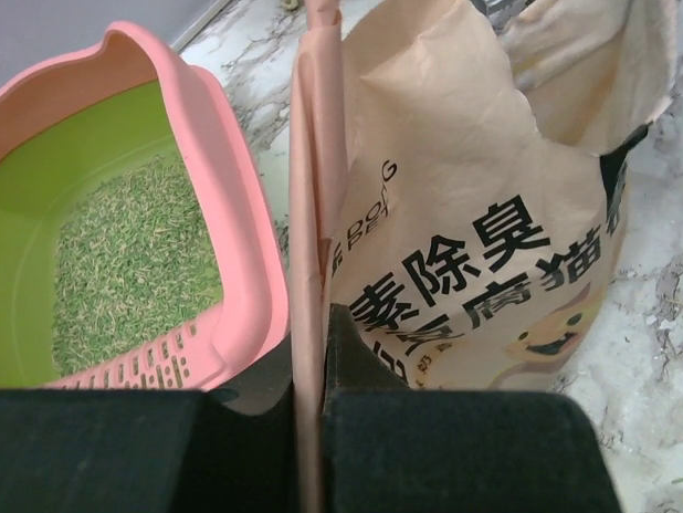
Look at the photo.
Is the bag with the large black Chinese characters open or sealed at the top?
Open
Do you think the spot at pixel (350, 12) or the pouch at (475, 244) is closer to the camera?
pouch at (475, 244)
Which of these is closer to the viewer: the spot at pixel (539, 276) or the spot at pixel (599, 168)?
spot at pixel (599, 168)
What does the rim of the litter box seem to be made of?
Pink plastic
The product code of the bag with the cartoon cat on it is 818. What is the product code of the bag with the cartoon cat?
818
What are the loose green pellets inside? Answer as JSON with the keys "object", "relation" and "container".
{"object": "green pellets", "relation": "in", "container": "pink and green litter box"}
What is the Euclidean distance between the pouch at (475, 244) and the spot at pixel (599, 168), in millimeters? Just the number.
47
